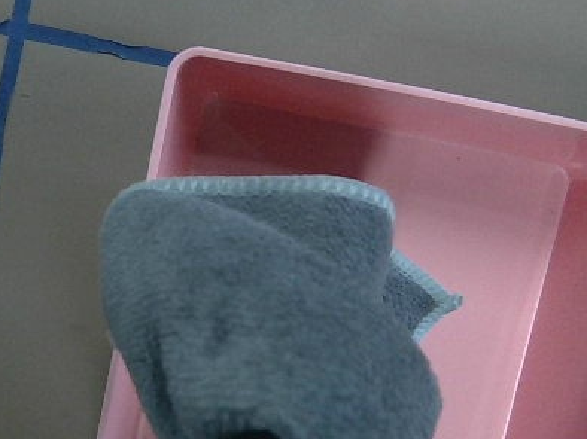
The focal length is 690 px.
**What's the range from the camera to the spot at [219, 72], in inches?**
around 13.4in

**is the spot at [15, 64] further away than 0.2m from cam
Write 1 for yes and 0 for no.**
1

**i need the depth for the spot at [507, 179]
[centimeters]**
around 42.7cm

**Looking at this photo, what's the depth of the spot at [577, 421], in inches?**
around 14.6in

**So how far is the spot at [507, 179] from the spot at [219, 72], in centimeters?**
around 19.2cm

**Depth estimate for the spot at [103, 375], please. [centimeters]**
around 41.9cm

